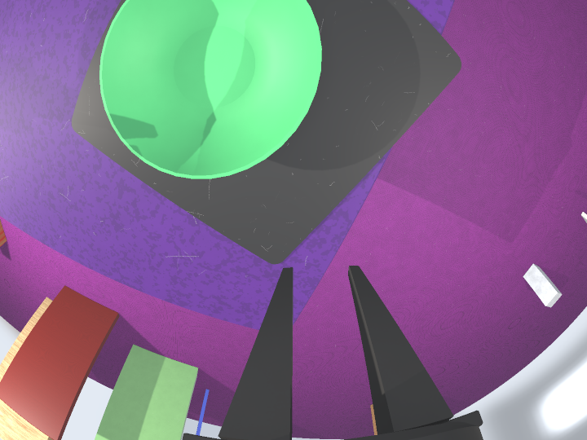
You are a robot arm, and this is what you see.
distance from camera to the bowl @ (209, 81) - 19.6 cm.
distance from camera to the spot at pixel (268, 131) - 19.5 cm.
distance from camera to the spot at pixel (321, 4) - 16.3 cm.
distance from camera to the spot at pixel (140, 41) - 15.7 cm.
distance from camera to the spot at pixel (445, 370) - 193.4 cm.
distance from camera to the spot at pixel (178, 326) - 154.7 cm.
